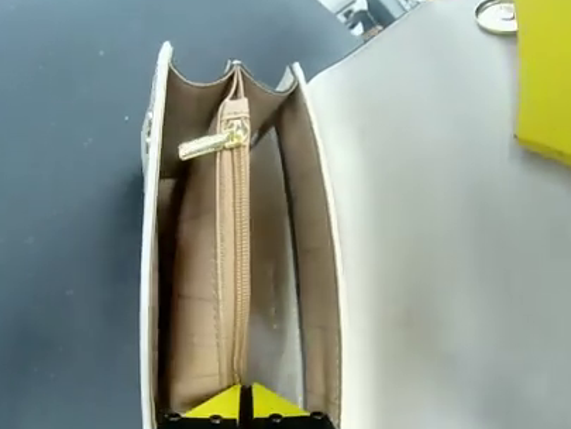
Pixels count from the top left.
How far does the surface at [240, 40] lie from the point of view of this shot in cm? A rough figure will do.
=> It's 29 cm away.
What's the camera's distance to the surface at [120, 299] in cm? A rough figure will do.
=> Approximately 16 cm.
Checking: how far is the surface at [50, 240] from my camera right now in cm? A rough figure will do.
=> It's roughly 14 cm from the lens.
Please verify whether the lens is less than 7 cm from the surface at [11, 174]. (Y/N)
=> N
Range to the surface at [65, 288] in cm? A rough figure will do.
=> Approximately 14 cm.
How far from the camera would you say the surface at [34, 69] is in cm? A rough figure will do.
=> Depth: 14 cm.
